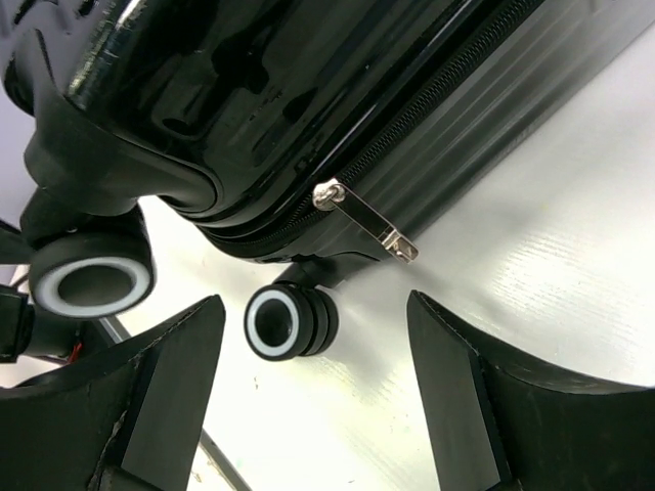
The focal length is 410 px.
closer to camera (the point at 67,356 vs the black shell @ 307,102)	the black shell @ 307,102
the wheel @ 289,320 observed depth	0.283 metres
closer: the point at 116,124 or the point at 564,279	the point at 116,124
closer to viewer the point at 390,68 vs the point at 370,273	the point at 390,68
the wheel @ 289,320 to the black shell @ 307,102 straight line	0.167 metres
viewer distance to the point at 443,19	0.154 metres
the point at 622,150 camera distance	0.222 metres
